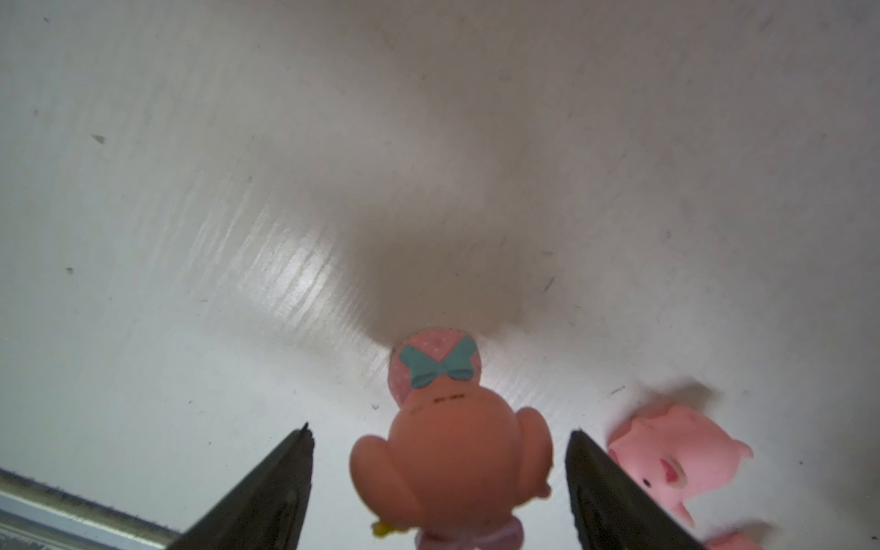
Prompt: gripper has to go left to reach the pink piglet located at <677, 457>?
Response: No

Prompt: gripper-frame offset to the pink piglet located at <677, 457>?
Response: Right by 3.8 inches, down by 1.1 inches and forward by 0.6 inches

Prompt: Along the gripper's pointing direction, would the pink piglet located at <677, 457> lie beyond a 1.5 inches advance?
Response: No

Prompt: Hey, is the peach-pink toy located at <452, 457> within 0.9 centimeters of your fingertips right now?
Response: No

